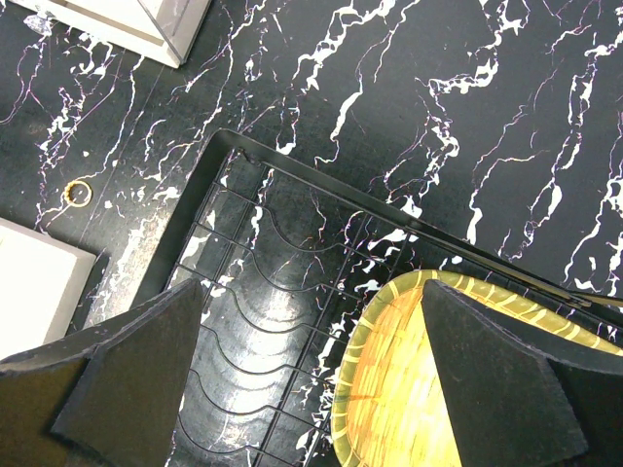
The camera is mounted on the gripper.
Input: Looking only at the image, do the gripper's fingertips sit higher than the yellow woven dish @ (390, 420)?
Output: yes
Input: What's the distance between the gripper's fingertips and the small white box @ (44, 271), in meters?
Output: 0.285 m
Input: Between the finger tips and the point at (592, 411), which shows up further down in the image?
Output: the point at (592, 411)
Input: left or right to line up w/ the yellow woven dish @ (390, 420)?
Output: right
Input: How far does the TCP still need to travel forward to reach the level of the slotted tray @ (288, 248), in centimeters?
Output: 12.3 cm
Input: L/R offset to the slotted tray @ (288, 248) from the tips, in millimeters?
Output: 21 mm left
